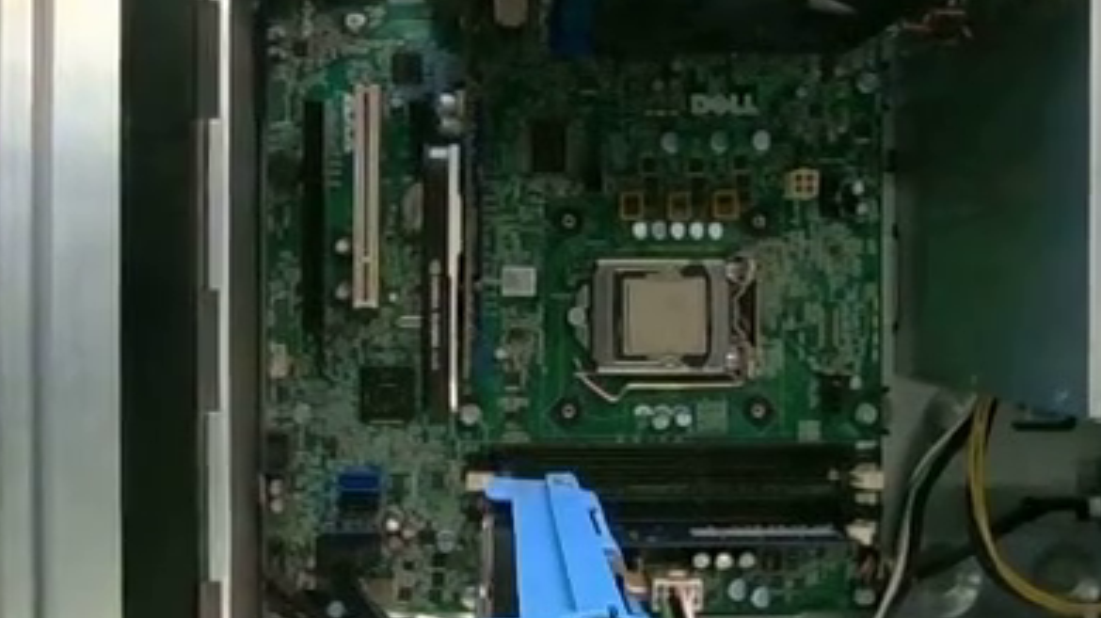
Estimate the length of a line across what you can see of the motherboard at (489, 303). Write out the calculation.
Actual size ≈ 24.4 cm
Opposite edges: (266, 300), (881, 309)
Apparent size = √((881 - 266)² + (309 - 300)²) = 615 px
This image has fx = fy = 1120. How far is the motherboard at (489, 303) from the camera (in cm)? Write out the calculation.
Depth = focal length × actual size / apparent size = 1120 × 24.4 / 615 = 44.4 cm
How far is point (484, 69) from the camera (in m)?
0.44
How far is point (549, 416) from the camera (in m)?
0.44
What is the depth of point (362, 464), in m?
0.44
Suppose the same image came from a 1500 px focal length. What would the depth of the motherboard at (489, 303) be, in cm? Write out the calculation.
Depth = focal length × actual size / apparent size = 1500 × 24.4 / 615 = 59.5 cm
